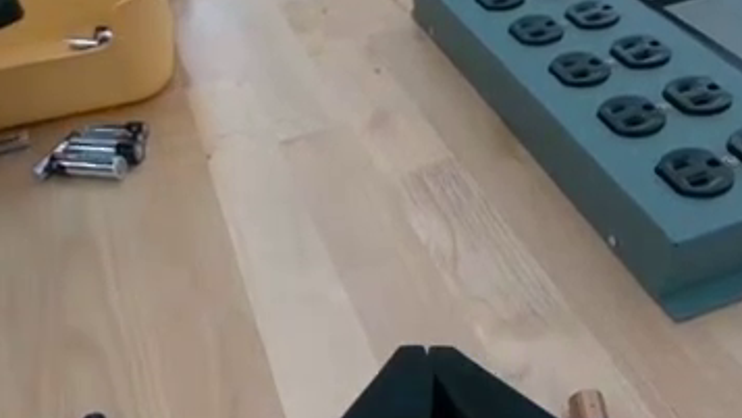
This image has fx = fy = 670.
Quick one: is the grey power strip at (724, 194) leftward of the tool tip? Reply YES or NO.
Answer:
NO
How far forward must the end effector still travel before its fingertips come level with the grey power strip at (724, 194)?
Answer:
Close to 0.190 m.
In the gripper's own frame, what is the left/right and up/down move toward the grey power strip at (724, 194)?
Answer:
Shift 0.147 m right and 0.024 m down.
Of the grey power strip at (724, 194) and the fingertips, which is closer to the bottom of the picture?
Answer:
The fingertips are closer to the bottom edge than the grey power strip at (724, 194).
